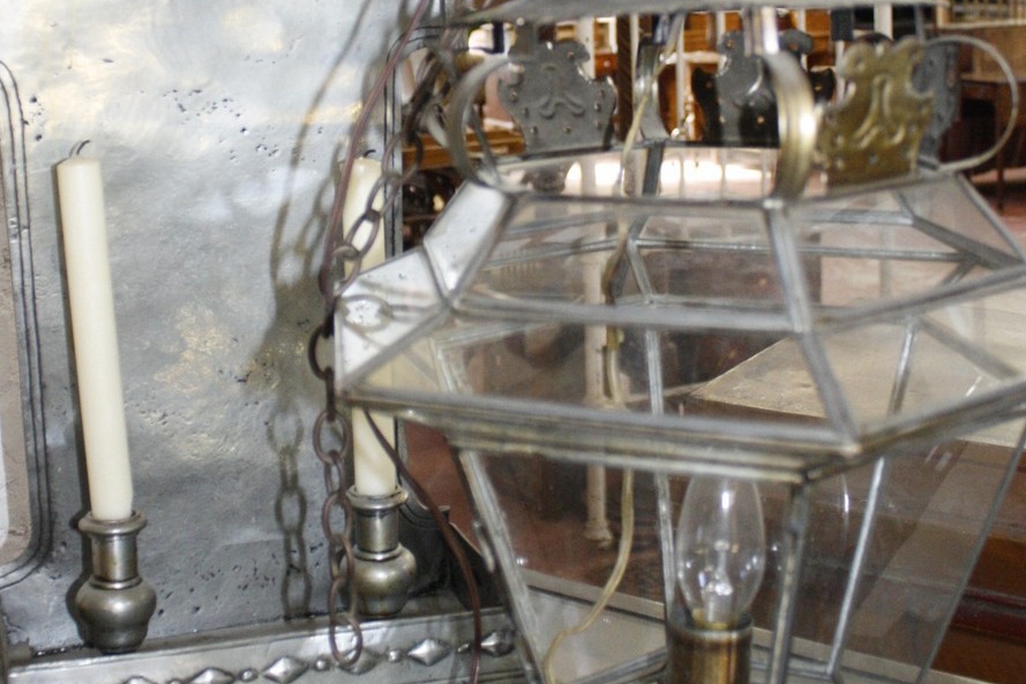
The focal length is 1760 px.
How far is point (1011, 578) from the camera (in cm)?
121.1
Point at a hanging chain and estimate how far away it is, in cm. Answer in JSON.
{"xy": [347, 271], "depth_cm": 101.2}
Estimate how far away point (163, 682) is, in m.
0.956
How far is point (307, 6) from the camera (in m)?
1.071
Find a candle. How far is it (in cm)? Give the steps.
Position in the image: (92, 338)
Opposite edges: (74, 157), (111, 519)
Apparent size = √((111 - 74)² + (519 - 157)²) = 364 px
True size ≈ 19.4 cm
Depth = focal length × true size / apparent size = 1760 × 19.4 / 364 = 93.8 cm
